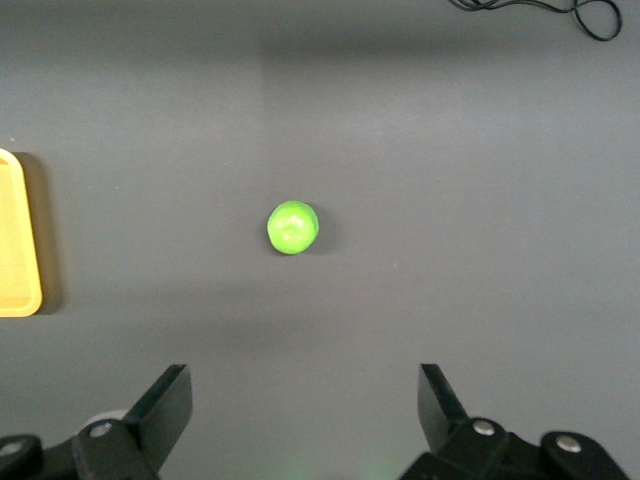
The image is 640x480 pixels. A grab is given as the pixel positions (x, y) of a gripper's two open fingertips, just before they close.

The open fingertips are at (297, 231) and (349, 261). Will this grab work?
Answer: No

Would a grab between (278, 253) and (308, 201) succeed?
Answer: Yes

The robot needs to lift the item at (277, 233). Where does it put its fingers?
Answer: [[267, 209], [319, 243]]

